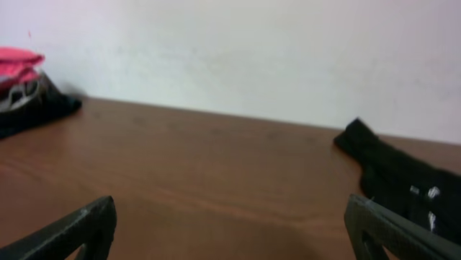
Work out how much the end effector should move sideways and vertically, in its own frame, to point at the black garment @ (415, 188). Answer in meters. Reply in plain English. To center the black garment @ (415, 188) on the tool axis, the gripper moves 0.314m to the right and 0.183m down.
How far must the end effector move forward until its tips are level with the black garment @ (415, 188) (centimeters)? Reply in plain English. Ignoring sideways offset, the black garment @ (415, 188) is ahead of the fingertips along the gripper's axis by 24.5cm.
